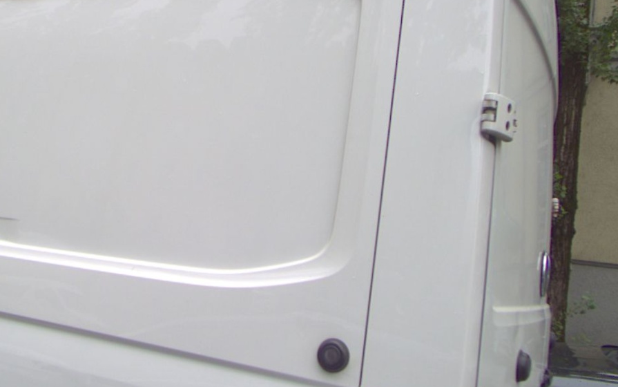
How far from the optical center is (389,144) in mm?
1446

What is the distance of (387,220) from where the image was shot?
4.63ft

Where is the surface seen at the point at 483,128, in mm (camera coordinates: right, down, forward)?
(323, -115, 1393)

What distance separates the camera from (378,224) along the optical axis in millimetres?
1231

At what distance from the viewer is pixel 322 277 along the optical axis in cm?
142

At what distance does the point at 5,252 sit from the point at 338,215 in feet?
3.26

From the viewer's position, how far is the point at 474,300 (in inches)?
52.0

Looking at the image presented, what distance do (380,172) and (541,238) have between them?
0.32 metres

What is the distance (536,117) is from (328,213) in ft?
1.54

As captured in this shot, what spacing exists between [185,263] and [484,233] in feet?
2.15

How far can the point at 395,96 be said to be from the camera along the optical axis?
1452 millimetres

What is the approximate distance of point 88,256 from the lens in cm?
165

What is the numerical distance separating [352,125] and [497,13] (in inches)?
13.2

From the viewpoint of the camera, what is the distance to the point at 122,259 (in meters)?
1.62

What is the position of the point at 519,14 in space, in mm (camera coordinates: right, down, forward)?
(393, -327, 1433)

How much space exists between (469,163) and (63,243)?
85 cm

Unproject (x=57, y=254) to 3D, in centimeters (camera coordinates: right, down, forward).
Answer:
(-64, 15, 167)

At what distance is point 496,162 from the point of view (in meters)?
1.33
